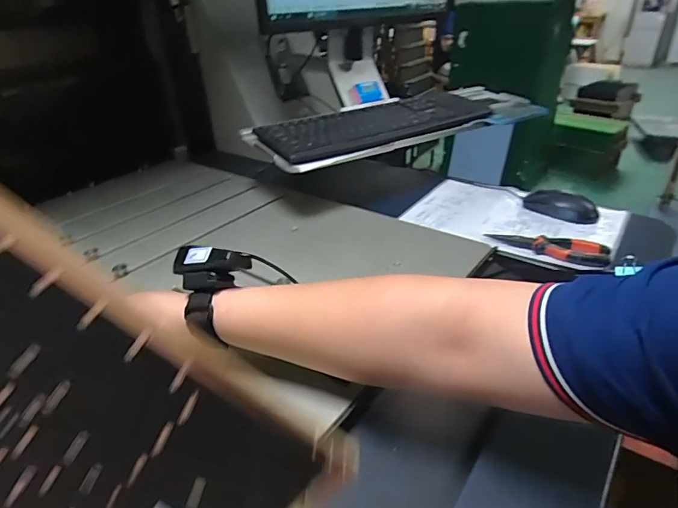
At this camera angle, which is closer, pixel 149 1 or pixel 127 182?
pixel 127 182

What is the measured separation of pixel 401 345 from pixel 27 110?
4.096 feet

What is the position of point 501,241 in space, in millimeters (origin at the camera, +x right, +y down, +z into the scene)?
(232, -18, 633)

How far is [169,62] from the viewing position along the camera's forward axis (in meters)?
1.288

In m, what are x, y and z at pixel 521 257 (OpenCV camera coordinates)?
(0.249, 0.005, 0.604)

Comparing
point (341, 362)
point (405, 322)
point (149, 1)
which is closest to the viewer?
point (405, 322)

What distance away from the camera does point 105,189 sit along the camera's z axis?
0.867 meters

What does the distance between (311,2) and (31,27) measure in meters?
0.738

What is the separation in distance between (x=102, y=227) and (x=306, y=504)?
0.584 m

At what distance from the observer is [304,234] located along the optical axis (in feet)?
2.255

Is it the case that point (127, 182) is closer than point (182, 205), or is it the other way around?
point (182, 205)

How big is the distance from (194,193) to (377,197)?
1.164 feet

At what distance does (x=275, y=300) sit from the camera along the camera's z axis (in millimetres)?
384

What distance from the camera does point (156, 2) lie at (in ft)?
3.754

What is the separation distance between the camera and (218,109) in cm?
105.8

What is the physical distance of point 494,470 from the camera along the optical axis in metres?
0.336

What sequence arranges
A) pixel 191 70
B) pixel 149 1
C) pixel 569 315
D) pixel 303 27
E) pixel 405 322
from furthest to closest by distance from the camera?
pixel 191 70
pixel 149 1
pixel 303 27
pixel 405 322
pixel 569 315

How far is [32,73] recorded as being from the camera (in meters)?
1.109

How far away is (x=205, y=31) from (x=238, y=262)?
738mm

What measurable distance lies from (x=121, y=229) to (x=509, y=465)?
0.657m

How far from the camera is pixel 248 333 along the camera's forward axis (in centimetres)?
38.7

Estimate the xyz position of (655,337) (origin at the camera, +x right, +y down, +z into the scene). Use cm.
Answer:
(16.2, 4.3, 22.7)

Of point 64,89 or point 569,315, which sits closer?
point 569,315
